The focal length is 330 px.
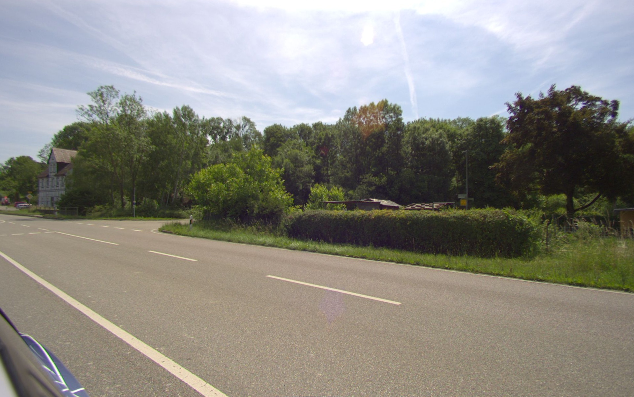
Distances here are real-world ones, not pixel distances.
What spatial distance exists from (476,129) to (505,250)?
1830 inches

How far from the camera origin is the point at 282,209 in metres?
18.1

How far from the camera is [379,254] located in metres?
10.8

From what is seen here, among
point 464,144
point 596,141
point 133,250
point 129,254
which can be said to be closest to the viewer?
point 129,254

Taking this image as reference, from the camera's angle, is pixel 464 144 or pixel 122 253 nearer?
pixel 122 253

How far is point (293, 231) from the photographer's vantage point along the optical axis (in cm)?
1680

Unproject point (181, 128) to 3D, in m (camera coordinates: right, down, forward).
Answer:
(-17.75, -9.11, 44.62)

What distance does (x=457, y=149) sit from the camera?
52609 millimetres

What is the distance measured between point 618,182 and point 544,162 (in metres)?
5.91

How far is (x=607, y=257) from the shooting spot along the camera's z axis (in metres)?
7.90

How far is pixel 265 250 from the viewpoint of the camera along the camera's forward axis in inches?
446

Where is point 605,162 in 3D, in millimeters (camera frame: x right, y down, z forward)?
(23682, -2689, 26586)

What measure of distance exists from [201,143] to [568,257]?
1736 inches

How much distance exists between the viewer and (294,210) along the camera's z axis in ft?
66.9

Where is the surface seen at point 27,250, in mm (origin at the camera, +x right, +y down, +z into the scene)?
(-9926, 1801, 11499)

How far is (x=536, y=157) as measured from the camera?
1127 inches

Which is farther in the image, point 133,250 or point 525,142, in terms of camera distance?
point 525,142

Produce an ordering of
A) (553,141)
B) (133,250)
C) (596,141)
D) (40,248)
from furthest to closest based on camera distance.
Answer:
(553,141), (596,141), (40,248), (133,250)

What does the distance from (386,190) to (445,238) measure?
3641cm

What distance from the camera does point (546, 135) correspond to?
27005 mm

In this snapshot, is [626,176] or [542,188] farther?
[542,188]

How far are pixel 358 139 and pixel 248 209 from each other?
39.6m

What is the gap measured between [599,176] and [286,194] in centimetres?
2750
